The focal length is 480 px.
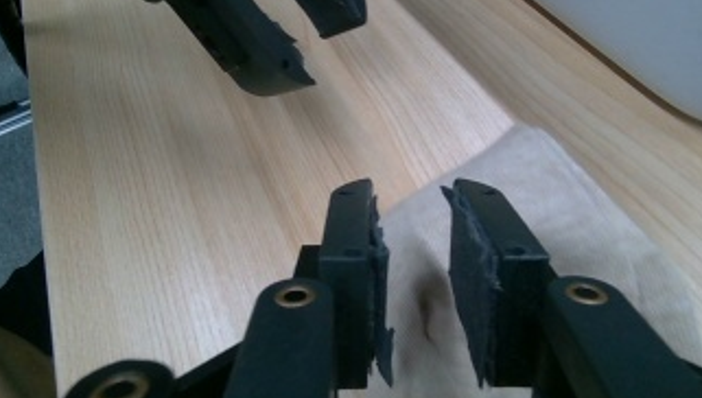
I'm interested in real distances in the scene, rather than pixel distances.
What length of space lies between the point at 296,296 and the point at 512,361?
3.7 cm

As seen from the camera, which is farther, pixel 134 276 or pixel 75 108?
pixel 75 108

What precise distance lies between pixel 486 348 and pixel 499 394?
0.035 meters

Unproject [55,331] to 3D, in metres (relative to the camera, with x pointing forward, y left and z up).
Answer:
(0.163, 0.098, -0.044)

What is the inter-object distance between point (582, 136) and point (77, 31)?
25.0cm

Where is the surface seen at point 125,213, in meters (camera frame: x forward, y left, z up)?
(0.183, 0.085, -0.005)

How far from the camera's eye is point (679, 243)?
5.53 inches

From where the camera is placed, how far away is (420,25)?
210 millimetres

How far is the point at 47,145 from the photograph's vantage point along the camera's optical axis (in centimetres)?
21.0

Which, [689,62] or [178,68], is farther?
[178,68]

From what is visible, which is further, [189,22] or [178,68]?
[178,68]

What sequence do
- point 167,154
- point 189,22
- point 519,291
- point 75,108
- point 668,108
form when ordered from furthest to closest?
point 75,108 → point 167,154 → point 668,108 → point 189,22 → point 519,291

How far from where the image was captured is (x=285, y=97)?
0.659 feet

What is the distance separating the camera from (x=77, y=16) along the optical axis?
25.9cm

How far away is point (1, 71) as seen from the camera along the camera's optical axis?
1.393 m

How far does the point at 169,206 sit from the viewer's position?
0.181 meters

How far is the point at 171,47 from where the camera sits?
0.758 feet

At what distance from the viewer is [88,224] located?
18.4cm

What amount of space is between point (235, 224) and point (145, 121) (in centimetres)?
7.2

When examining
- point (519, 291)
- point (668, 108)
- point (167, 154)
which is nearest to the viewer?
point (519, 291)

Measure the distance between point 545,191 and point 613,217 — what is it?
2.2 centimetres

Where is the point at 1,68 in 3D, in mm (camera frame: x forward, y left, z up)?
(1397, 1005, 376)

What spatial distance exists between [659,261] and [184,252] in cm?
15.2
